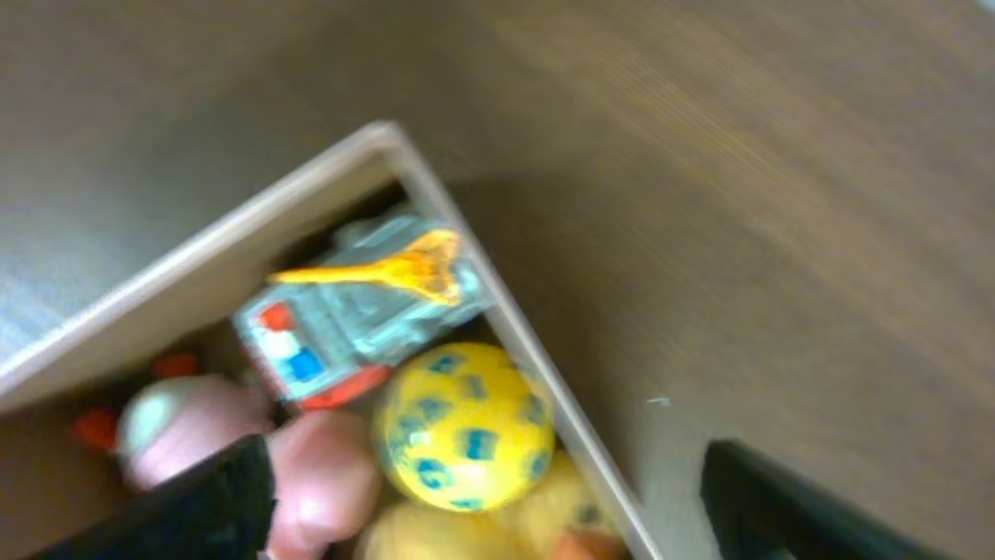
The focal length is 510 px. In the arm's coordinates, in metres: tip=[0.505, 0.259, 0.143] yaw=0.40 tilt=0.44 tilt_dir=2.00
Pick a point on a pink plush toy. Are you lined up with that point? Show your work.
Pink plush toy: pixel (188, 417)
Spot straight below the gripper: (497, 379)
Offset right in the picture ≈ -0.122 m
Offset up in the picture ≈ -0.020 m
Picture right, in the arm's axes = (cos(yaw), sin(yaw)) = (cos(0.40), sin(0.40)) = (0.921, 0.389)
Picture up, in the arm's axes = (-sin(yaw), cos(yaw)) = (-0.389, 0.921)
Move = offset right × picture right + offset up × picture up = -0.122 × (0.921, 0.389) + (-0.020) × (-0.389, 0.921) = (-0.105, -0.066) m
Target = tip + move = (0.505, 0.259) + (-0.105, -0.066) = (0.400, 0.193) m
Distance to move = √((-0.105)² + (-0.066)²) = 0.124 m
Lined up (within 0.02 m)? 0.124 ≥ 0.02, so no
